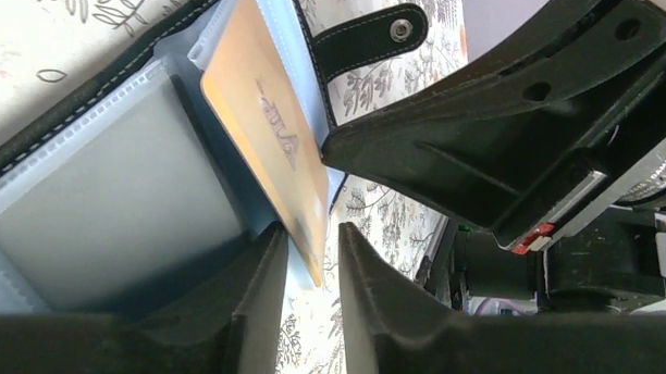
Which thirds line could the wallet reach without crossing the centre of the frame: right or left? left
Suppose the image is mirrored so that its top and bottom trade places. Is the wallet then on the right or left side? left
